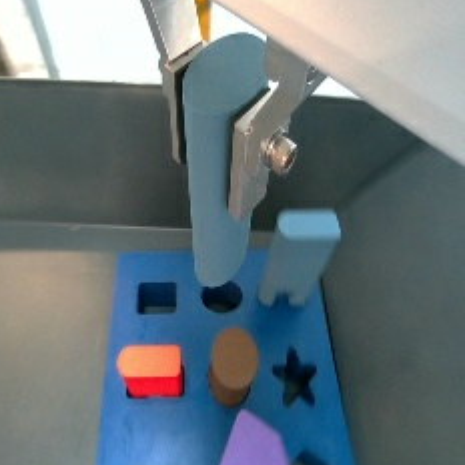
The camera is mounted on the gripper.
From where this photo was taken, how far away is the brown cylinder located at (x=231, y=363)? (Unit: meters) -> approximately 0.26 m
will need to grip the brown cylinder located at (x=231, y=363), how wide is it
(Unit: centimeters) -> approximately 4 cm
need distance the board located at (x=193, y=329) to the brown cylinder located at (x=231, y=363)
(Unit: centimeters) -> approximately 7 cm
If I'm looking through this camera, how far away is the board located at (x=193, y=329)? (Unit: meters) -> approximately 0.33 m
